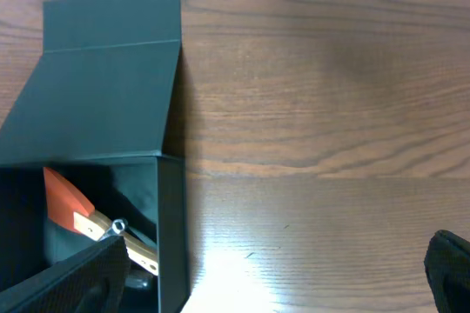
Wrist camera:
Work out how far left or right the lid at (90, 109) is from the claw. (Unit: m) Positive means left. +0.202
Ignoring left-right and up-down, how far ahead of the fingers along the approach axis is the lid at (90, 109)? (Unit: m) 0.252
